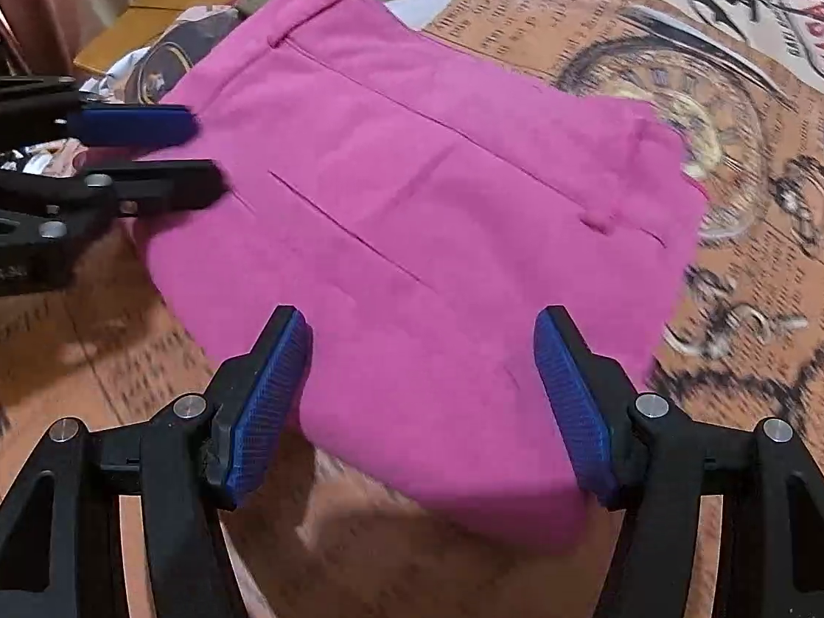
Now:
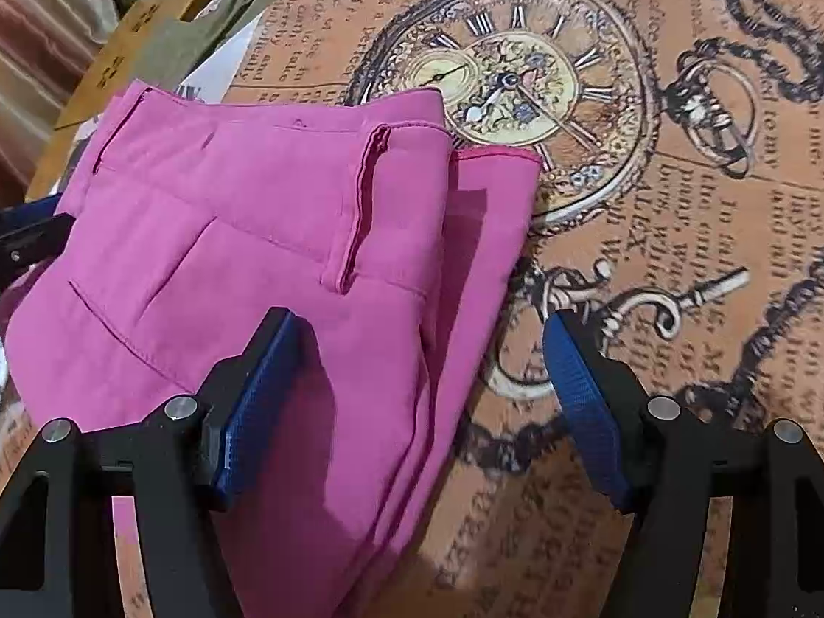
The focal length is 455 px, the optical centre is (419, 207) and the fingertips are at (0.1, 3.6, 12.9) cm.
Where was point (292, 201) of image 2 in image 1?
[550, 151]
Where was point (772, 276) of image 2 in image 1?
[820, 328]
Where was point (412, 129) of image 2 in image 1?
[666, 130]
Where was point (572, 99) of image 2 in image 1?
[716, 160]
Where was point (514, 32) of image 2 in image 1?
[683, 94]
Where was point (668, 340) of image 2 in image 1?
[762, 345]
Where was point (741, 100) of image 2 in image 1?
[820, 206]
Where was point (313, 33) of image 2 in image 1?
[516, 22]
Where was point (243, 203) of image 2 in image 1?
[498, 138]
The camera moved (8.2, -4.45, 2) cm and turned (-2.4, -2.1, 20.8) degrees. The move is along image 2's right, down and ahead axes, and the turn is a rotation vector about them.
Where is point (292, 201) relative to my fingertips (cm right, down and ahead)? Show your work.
Same point in image 1: (550, 151)
Lens distortion: small
Corrected for the turn = (550, 151) rotated by (2.4, 2.1, -20.8) degrees = (536, 84)
Shift in x = 536 - 292 = 244 px
Pixels from centre = 536 - 419 = 117 px
Depth = (focal length × move right - pixels from centre × move ahead) / shift = (455 × 8.2 - 117 × 2) / 244 = (3731 - 234) / 244 = 3497 / 244 = 14.3 cm
Right of the camera = (x - centre x) × depth / focal length = (292 - 419) × 14.3 / 455 = -4.0 cm
Down from the camera = (y - centre y) × depth / focal length = (201 - 207) × 14.3 / 455 = -0.2 cm
From the fingertips = (right, down, depth) - fingertips = (-4.0, -0.2, 14.3) - (0.1, 3.6, 12.9) = (-4.1, -3.8, 1.4) cm
Between the fingers? no
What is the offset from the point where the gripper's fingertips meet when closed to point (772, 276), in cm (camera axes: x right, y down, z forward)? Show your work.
Same point in image 1: (820, 328)
Lens distortion: too large to triangulate
Depth by eye ≈ 11.9 cm
Right of the camera ≈ 12.0 cm
Down from the camera ≈ 2.3 cm
From the fingertips = (right, down, depth) - fingertips = (12.0, 2.3, 11.9) - (0.1, 3.6, 12.9) = (11.9, -1.3, -1.0) cm
Between the fingers? no
